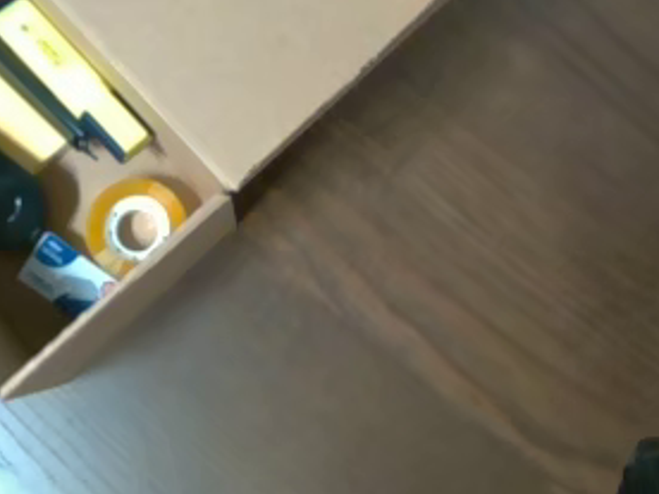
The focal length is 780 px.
Question: Along the viewing direction, how far away is the point at (614, 27), in cm? Roughly is fine.
Answer: Approx. 47 cm.

Question: Quick one: depth of the point at (25, 258), in cm? Roughly is fine.
Answer: Approx. 42 cm.

Question: Need to know the nearer one: the point at (261, 423) or the point at (275, 118).
Answer: The point at (275, 118).

Question: depth from camera for the point at (588, 478)
(in cm) Roughly is fine.
Answer: Approx. 44 cm.

Question: how far away is the point at (423, 182) from the camera in this shot
(in cm) Roughly is fine.
Answer: Approx. 45 cm.

Question: What's the camera's distance to the point at (409, 53), in cm? Roughly is fine.
Answer: Approx. 46 cm.

Question: From the point at (423, 182), how far is the point at (588, 478), in cm? Roughly is fine.
Answer: Approx. 18 cm.

